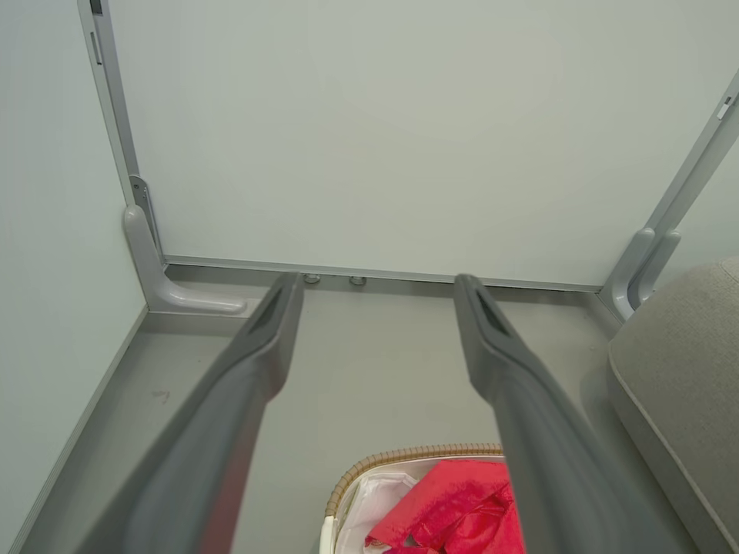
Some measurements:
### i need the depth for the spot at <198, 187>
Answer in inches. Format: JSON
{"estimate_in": 24.3}

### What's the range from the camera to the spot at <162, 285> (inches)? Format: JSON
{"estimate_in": 22.9}

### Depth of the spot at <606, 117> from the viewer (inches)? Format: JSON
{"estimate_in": 23.6}

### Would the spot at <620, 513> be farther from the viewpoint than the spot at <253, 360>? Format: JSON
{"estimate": false}

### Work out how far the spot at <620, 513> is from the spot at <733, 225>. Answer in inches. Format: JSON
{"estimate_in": 40.7}

